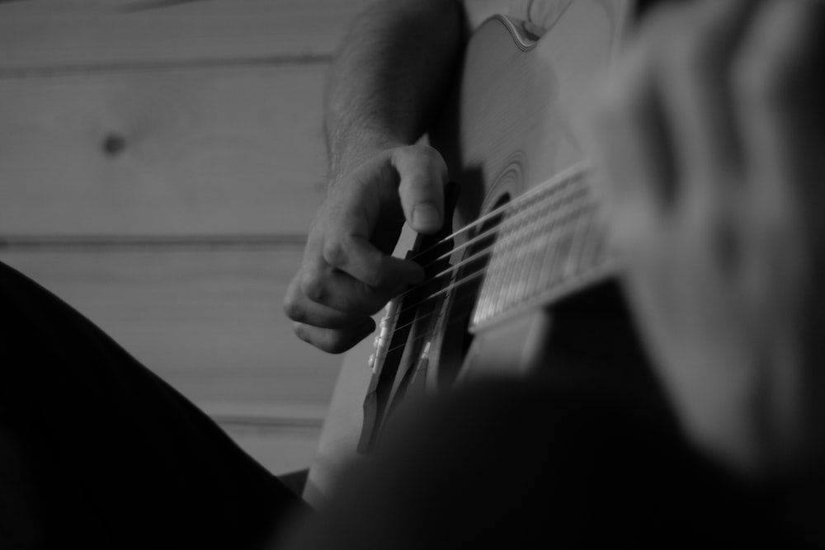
What is the Euclidean distance between the spot at pixel [426, 450] and the spot at pixel [777, 227]? [centimeters] Answer in JSON. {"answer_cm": 13.8}
What's the z-distance of the guitar sound hole from the camera? [centimeters] Answer in JSON. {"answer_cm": 63.9}
At what distance from the camera does the spot at pixel [426, 450] appear? [centimeters] Answer in JSON. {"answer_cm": 41.6}
Checking: how far is the spot at pixel [106, 395] from the guitar sound hole @ [467, 296]? [centimeters] Answer in JSON. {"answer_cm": 18.1}
how far past the spot at pixel [777, 227] is the spot at pixel [106, 395], depth-wise
[centimeters] Answer in JSON. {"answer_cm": 16.4}
please estimate depth for the spot at pixel [795, 317]
[centimeters] Answer in JSON. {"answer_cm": 42.7}
